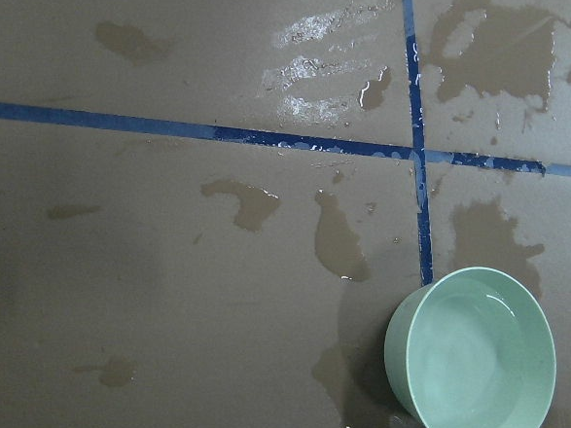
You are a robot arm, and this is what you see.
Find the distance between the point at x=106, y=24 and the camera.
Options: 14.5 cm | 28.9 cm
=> 28.9 cm
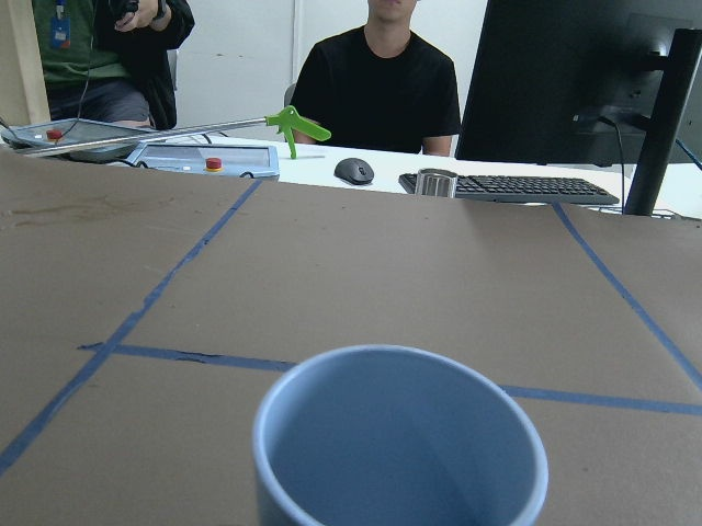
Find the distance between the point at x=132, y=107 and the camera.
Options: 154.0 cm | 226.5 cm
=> 154.0 cm
